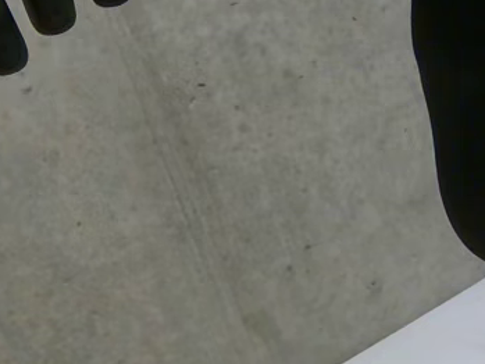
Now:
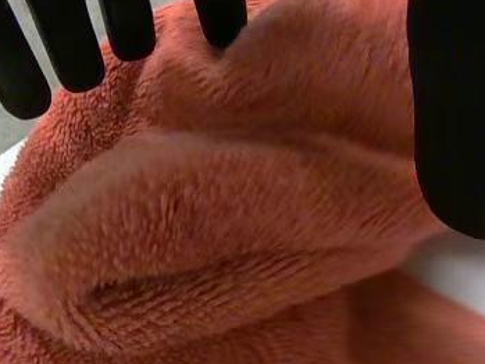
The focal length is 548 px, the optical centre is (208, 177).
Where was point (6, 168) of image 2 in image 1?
out of view
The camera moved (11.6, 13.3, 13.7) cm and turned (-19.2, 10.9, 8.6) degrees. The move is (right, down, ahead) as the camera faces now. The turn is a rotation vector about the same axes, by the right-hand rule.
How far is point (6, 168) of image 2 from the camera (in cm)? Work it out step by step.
In image 1: out of view, so can't triangulate
Estimated depth ~ 54.3 cm
